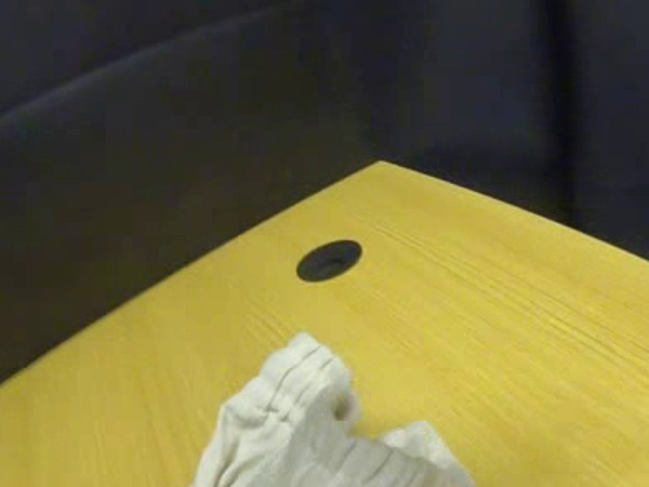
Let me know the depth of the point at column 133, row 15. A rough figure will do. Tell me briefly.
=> Close to 362 mm.
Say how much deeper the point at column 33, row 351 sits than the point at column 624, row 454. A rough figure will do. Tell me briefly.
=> Approximately 281 mm.
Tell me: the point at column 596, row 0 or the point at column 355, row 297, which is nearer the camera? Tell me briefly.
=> The point at column 355, row 297 is nearer.
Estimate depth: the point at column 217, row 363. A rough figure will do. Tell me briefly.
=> Somewhere near 335 mm.
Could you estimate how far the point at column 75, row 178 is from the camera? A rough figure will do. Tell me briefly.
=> Roughly 407 mm.
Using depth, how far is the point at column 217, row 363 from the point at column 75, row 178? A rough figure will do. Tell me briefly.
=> Around 219 mm.
